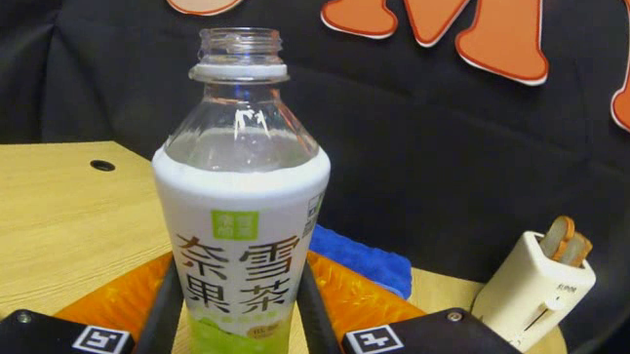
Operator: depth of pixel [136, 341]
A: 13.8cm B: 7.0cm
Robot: B
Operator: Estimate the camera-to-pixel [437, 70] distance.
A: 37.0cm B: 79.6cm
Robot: A
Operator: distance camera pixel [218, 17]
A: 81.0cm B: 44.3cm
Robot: B
